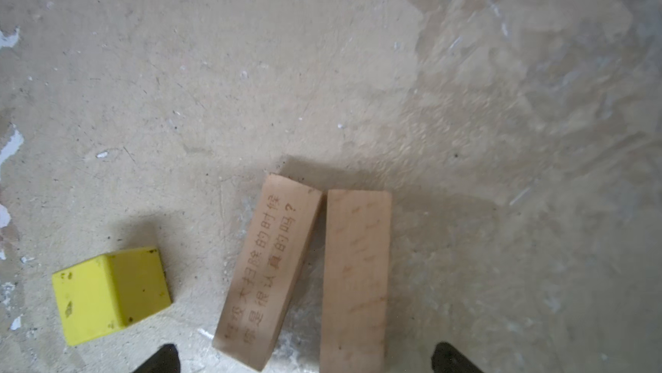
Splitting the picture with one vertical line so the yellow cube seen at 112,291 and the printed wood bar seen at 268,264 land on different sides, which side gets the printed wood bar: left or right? right
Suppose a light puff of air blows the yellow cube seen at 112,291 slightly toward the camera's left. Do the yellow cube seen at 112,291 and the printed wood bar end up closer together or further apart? further apart
